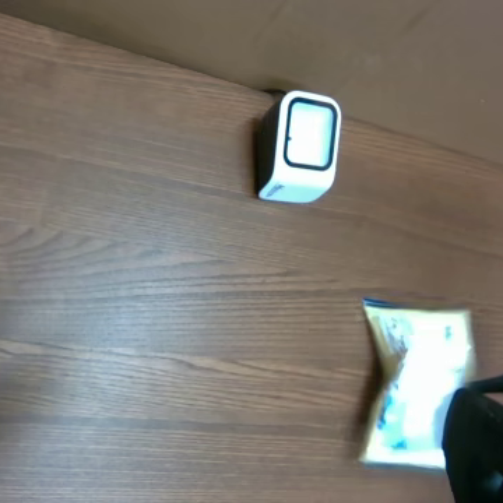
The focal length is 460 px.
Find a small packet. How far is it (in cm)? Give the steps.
Position in the image: (422, 337)
Edges: (416, 465), (420, 308)
Size in the image = √((420 − 416)² + (465 − 308)²) = 157 px
True size ≈ 21.5 cm
Distance from the camera = focal length × true size ÷ size in the image = 460 × 21.5 ÷ 157 = 63.0 cm
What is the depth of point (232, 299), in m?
0.563
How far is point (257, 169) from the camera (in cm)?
61.1
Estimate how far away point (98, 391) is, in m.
0.484
